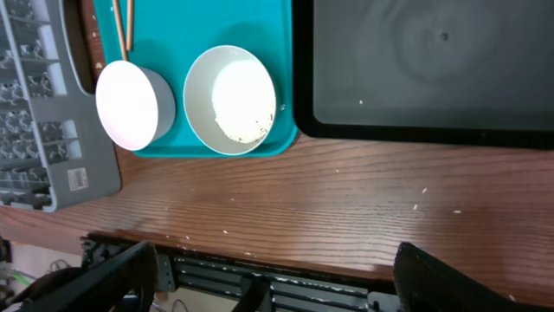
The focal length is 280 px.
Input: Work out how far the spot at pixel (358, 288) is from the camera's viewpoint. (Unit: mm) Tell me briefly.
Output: Looking through the camera, the spot at pixel (358, 288) is about 320 millimeters away.
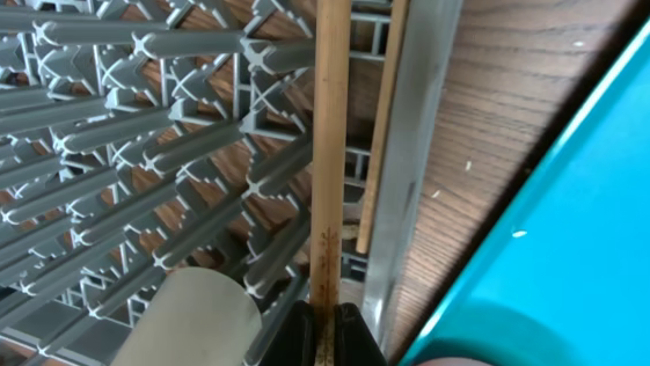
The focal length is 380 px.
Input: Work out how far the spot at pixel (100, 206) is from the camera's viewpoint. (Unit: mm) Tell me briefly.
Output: Looking through the camera, the spot at pixel (100, 206) is about 302 millimeters away.
